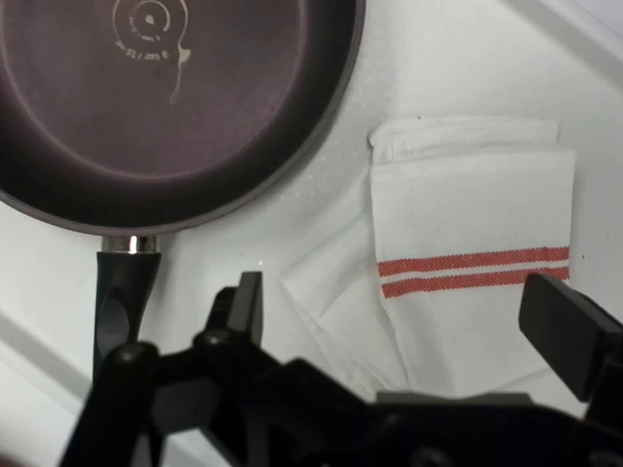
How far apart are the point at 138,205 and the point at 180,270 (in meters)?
0.062

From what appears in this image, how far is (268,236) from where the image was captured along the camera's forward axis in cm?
36.7

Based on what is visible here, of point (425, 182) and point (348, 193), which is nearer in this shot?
point (425, 182)

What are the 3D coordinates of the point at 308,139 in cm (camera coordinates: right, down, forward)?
(-0.2, -6.1, 30.7)

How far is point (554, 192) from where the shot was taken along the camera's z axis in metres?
0.329

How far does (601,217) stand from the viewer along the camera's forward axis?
0.361 meters

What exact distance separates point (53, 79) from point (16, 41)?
1.54 inches

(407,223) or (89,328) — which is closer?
(407,223)

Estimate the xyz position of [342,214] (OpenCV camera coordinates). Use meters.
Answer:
(0.023, -0.015, 0.366)

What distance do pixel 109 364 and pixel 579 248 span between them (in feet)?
1.173

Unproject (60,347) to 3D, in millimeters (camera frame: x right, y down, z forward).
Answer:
(-197, 90, 369)

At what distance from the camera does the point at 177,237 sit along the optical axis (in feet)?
1.211

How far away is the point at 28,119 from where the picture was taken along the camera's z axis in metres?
0.355

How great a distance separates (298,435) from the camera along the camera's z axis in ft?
0.283

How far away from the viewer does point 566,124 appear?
358 millimetres

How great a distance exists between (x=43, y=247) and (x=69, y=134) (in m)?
0.090

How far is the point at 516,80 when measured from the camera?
357 millimetres

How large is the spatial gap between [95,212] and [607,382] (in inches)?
12.29

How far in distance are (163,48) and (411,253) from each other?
236mm

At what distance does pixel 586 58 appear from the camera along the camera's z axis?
0.351m
